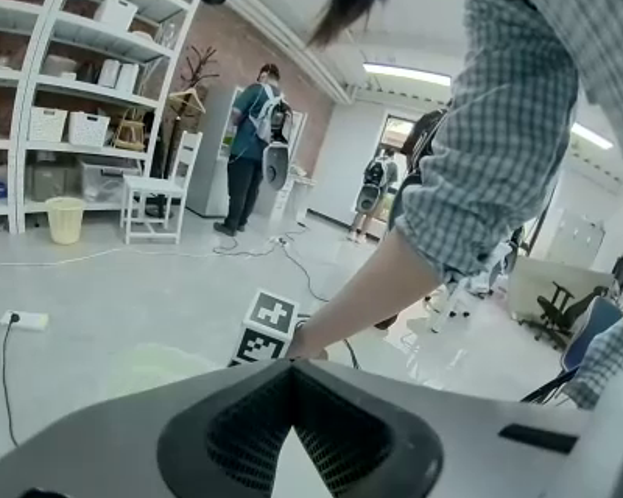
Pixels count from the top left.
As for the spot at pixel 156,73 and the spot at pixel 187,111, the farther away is the spot at pixel 187,111.
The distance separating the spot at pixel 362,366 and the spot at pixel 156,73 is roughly 2.86 meters.
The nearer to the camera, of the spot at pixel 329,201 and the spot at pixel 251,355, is the spot at pixel 251,355.
